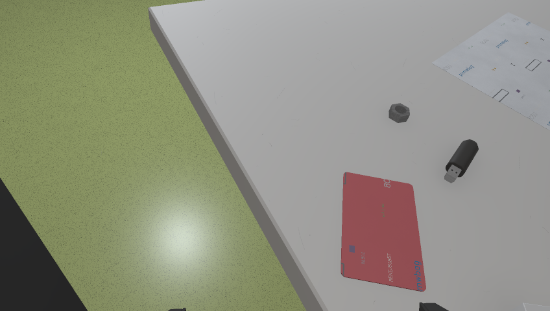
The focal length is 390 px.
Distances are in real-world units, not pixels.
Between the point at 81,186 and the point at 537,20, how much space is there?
117.4 cm

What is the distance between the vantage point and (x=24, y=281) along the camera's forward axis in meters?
0.469

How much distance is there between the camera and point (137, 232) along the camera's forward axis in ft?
3.571

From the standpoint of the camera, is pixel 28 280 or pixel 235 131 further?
pixel 28 280

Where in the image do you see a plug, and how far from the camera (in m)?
(461, 160), 0.303 m

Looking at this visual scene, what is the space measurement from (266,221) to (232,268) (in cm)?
82.9

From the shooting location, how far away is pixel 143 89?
4.906 ft

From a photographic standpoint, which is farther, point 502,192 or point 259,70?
point 259,70

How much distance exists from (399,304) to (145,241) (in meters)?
0.959

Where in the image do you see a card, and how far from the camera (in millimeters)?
(381, 232), 263 millimeters

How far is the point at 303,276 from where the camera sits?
0.238 metres

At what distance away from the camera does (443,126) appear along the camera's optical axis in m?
0.348

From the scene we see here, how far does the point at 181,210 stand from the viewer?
1154 mm

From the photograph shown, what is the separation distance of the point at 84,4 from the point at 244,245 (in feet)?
4.870

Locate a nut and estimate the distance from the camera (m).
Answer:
[399,113], 0.340 m

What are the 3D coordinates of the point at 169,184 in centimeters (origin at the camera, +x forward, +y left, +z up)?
(121.1, 33.1, -9.1)

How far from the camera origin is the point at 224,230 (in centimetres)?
112.5

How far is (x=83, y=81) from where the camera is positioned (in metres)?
1.484

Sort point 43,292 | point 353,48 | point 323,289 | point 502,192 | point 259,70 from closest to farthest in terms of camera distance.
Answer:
point 323,289 < point 502,192 < point 259,70 < point 353,48 < point 43,292

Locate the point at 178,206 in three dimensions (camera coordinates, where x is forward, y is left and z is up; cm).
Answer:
(116.1, 29.2, -15.3)
